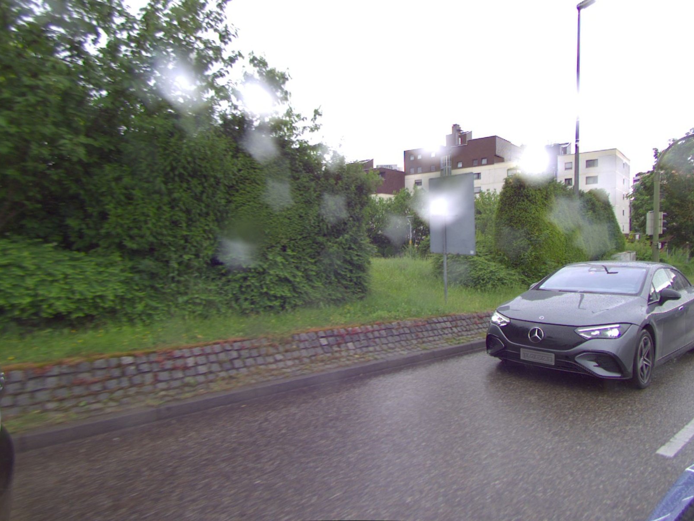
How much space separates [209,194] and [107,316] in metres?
2.26

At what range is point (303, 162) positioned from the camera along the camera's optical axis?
27.5 ft

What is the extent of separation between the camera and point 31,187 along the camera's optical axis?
20.9 feet

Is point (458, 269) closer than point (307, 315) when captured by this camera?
No

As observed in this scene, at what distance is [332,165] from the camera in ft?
28.3

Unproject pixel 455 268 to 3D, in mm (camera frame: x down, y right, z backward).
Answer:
(220, 3139, -12402)

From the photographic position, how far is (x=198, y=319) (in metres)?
6.20

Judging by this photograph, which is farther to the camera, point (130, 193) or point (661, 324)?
point (130, 193)

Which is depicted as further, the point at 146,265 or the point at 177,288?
the point at 177,288

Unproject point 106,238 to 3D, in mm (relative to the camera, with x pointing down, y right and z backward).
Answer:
(-303, -3399, -6151)

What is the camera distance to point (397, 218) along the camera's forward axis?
65841 mm

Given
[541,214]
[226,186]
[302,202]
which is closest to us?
[226,186]

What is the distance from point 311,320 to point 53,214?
4068 millimetres

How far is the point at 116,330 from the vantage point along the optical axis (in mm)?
5524

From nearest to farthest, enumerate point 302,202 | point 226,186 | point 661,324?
point 661,324, point 226,186, point 302,202

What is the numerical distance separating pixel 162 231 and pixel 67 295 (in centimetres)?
145

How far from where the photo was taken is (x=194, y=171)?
6.59 m

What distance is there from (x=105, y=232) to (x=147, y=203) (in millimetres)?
750

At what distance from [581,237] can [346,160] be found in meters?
8.86

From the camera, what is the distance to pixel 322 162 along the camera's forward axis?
8.70 metres

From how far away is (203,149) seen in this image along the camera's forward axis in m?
6.67

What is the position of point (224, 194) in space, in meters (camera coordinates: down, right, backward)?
(-1.05, -2.02, -7.14)

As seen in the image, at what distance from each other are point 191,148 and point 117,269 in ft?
6.37
